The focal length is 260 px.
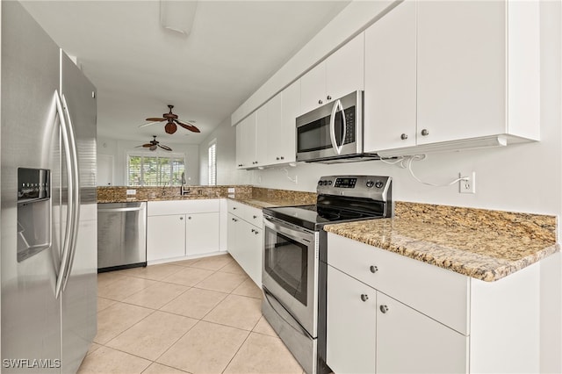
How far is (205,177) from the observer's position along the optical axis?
26.3ft

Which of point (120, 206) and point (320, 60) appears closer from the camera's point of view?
point (320, 60)

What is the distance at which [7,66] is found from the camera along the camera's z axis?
0.86m

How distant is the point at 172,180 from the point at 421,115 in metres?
8.60

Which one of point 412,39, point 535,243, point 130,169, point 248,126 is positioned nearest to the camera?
point 535,243

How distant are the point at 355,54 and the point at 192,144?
795 centimetres

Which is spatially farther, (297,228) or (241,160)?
(241,160)

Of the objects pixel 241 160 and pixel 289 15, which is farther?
pixel 241 160

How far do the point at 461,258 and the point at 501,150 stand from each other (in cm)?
72

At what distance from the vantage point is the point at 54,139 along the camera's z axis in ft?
3.70

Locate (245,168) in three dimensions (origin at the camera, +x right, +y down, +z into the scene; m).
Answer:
(-0.51, -0.27, 3.72)

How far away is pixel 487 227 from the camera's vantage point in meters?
1.27

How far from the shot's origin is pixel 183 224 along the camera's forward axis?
3.59 m

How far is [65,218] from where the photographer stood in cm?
122

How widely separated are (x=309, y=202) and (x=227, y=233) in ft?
5.44

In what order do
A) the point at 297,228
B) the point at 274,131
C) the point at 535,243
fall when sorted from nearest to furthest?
the point at 535,243, the point at 297,228, the point at 274,131

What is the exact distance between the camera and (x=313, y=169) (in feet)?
8.72

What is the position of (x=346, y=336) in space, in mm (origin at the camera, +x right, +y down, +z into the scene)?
(331, 757, 1303)

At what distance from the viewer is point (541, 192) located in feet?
3.62

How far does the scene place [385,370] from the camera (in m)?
1.09

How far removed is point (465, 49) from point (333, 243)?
1058 mm

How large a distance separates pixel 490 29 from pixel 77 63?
3406 mm

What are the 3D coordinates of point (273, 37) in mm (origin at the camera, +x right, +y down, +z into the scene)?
(-63, -1264, 2176)
